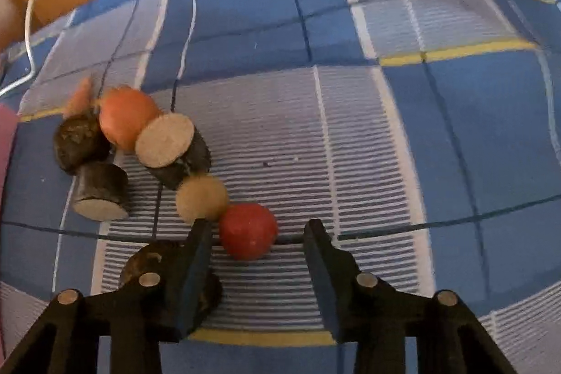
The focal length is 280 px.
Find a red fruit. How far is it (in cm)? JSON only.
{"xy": [248, 231], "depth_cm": 10.6}
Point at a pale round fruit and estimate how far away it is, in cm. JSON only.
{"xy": [201, 204], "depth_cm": 11.7}
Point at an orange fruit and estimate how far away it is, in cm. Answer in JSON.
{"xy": [126, 117], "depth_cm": 13.9}
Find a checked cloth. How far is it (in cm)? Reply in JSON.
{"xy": [400, 152], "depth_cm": 12.9}
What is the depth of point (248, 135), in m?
0.153
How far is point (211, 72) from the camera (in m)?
0.182
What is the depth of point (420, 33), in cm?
14.9
